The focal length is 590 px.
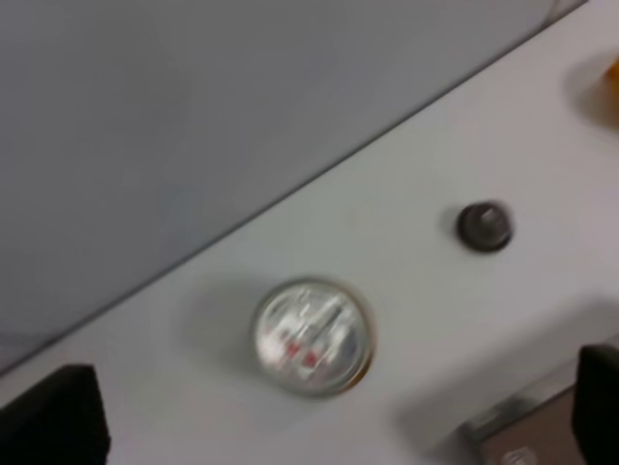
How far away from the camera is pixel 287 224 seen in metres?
0.374

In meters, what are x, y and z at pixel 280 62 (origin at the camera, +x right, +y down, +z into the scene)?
(-0.013, -0.080, 0.283)

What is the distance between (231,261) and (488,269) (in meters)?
0.159

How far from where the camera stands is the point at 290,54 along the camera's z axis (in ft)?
0.925

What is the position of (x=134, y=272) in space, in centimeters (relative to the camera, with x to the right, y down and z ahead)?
(-10.8, 2.7, 36.7)

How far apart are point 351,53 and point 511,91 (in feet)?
0.467

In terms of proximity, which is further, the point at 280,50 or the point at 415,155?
the point at 415,155

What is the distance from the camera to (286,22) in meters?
0.264

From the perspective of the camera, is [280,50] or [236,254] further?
[236,254]

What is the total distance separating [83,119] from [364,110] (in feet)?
0.577

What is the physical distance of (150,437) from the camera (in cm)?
34.3

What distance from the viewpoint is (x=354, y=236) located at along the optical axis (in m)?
0.372

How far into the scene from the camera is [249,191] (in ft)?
1.197

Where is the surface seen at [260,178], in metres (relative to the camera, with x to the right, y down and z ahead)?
(-0.029, -0.031, 0.360)

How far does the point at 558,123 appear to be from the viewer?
38.6cm

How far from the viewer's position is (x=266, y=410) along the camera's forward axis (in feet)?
1.124

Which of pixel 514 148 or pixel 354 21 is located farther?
pixel 514 148

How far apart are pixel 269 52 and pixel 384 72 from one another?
0.305ft

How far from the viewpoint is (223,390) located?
347mm

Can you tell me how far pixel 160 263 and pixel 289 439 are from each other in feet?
0.436

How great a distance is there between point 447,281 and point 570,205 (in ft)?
0.296
